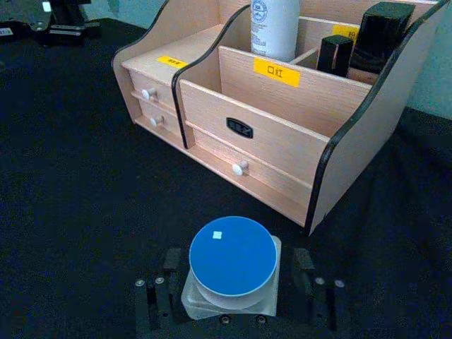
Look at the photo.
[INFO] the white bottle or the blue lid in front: The blue lid
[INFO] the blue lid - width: 5.1 centimetres
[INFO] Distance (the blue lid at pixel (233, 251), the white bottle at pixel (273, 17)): 19.9 centimetres
